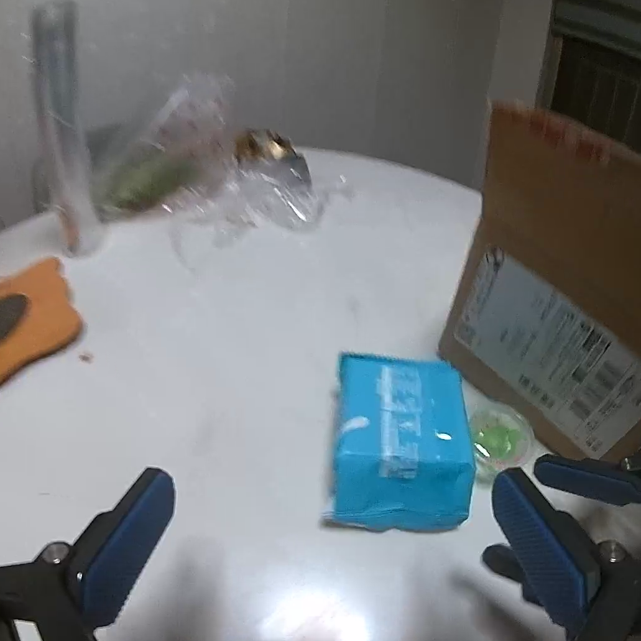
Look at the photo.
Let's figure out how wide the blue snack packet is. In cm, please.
6.7 centimetres.
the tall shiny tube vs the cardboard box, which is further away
The tall shiny tube.
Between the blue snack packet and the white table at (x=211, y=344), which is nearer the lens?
The blue snack packet.
